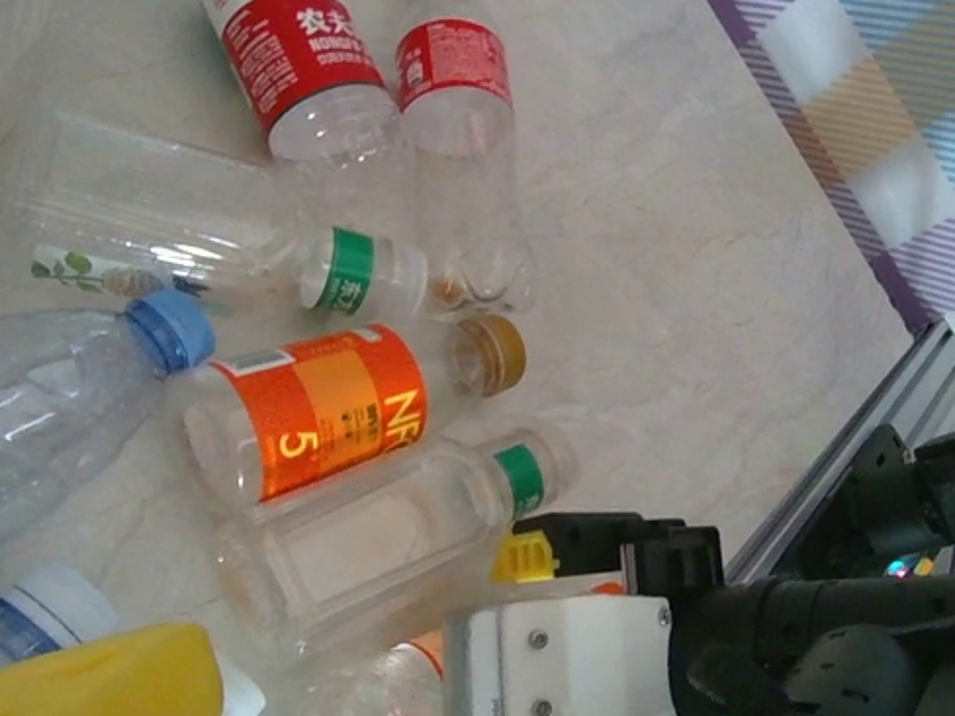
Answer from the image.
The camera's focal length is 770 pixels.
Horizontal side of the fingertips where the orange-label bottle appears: left
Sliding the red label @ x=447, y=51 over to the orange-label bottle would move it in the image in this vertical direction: down.
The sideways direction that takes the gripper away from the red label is right.
